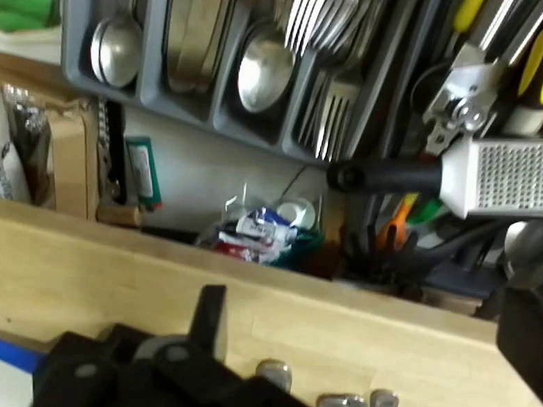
Is the metal spoon at (269, 61) small enough across to fit a 9.4 centimetres opening? (yes/no)

Yes

How long is the metal spoon at (269, 61) in reality (cm)? Number only.

6.6

From where this photo was taken, how far away is the metal spoon at (269, 61) (cm)? Number only.

39.8

